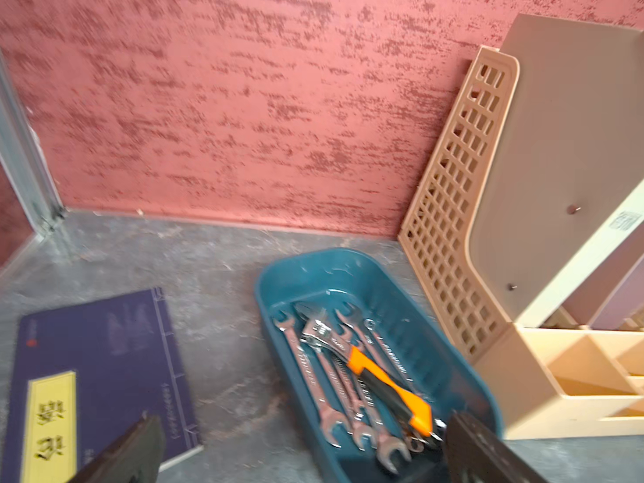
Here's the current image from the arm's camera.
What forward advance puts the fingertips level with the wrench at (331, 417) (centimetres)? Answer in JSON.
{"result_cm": 13.0}
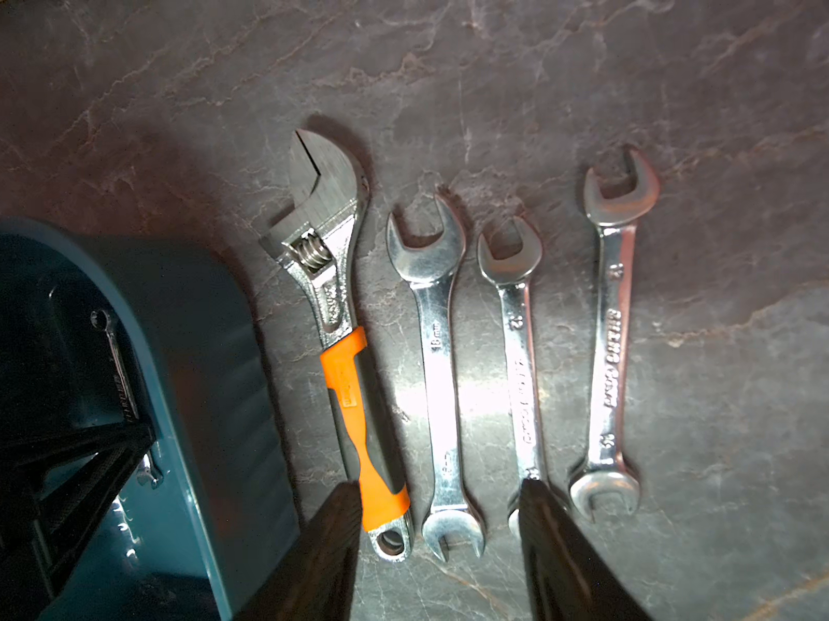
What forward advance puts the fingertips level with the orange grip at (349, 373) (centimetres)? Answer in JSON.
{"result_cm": 6.9}
